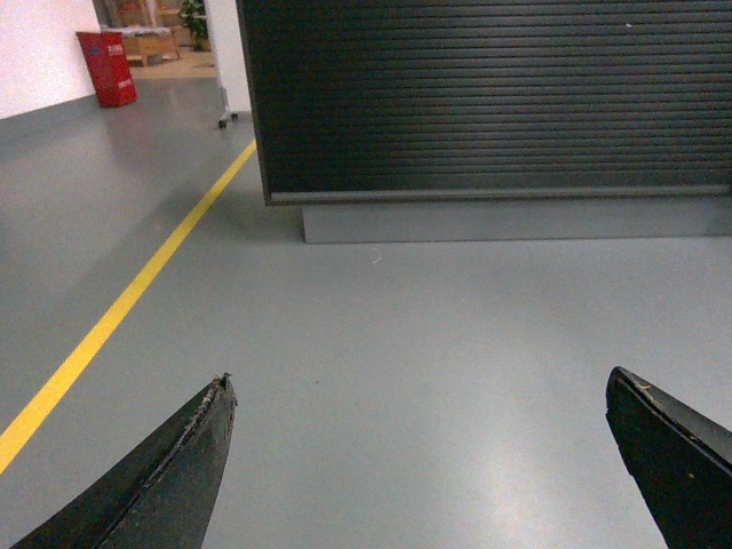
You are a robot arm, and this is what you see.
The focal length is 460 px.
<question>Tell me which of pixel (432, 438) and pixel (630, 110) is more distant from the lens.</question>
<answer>pixel (630, 110)</answer>
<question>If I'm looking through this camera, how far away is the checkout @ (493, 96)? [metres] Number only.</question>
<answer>1.20</answer>
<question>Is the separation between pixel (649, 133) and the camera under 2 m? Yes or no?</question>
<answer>Yes.</answer>
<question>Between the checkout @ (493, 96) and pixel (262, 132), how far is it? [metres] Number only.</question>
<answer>0.63</answer>
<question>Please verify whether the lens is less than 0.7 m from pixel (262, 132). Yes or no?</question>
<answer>No.</answer>
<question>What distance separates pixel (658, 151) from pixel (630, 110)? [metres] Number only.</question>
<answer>0.15</answer>
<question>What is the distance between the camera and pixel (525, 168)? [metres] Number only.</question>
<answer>1.30</answer>
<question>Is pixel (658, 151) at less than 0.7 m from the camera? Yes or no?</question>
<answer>No.</answer>
